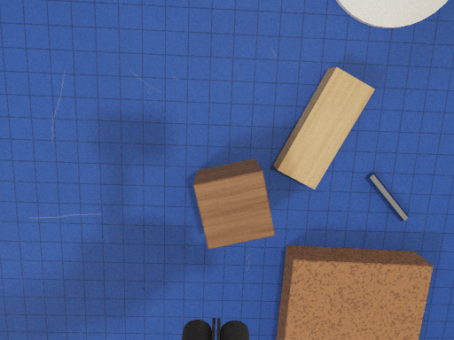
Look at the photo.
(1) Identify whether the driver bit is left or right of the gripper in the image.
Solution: right
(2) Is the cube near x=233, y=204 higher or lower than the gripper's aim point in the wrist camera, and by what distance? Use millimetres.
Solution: up: 12 millimetres
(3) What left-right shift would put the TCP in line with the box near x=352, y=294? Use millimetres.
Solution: right: 101 millimetres
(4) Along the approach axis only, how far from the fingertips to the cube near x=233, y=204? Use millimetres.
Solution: 116 millimetres
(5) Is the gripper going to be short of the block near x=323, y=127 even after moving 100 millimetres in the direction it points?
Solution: yes
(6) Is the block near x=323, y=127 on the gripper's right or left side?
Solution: right
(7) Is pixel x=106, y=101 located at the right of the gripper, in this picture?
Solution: no
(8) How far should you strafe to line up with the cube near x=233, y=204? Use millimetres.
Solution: right: 9 millimetres
